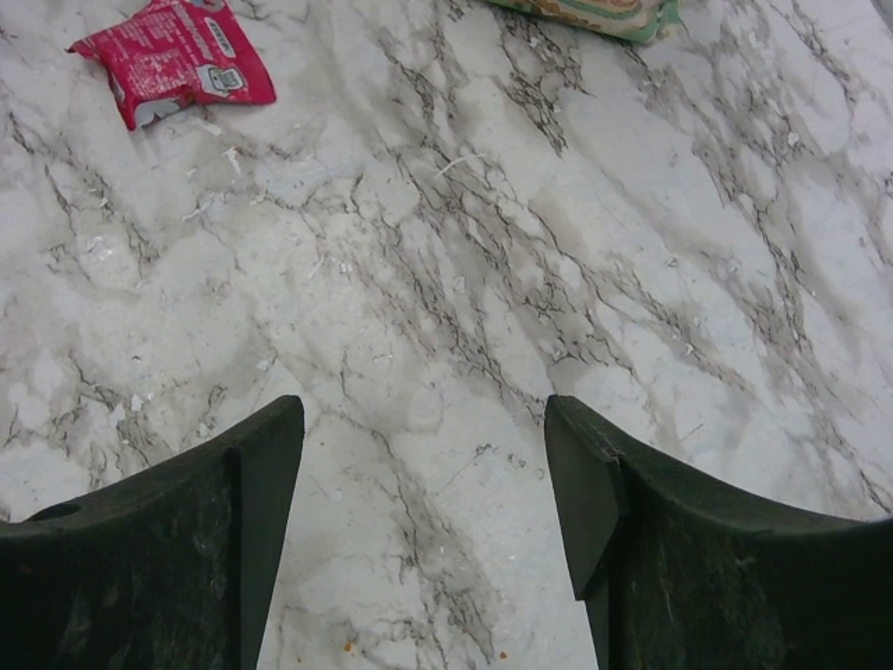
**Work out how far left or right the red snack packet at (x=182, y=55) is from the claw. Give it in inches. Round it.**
left: 6 inches

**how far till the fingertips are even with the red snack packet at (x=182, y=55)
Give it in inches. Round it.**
10 inches

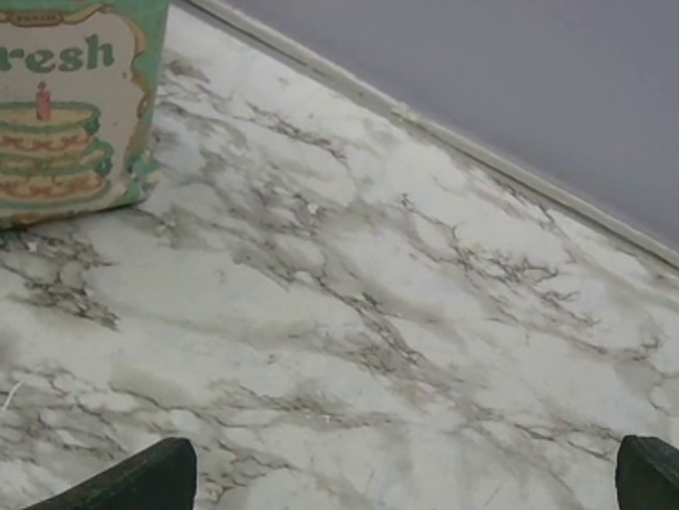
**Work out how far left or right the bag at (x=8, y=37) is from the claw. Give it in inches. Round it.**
left: 8 inches

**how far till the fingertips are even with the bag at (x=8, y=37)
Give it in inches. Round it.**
11 inches

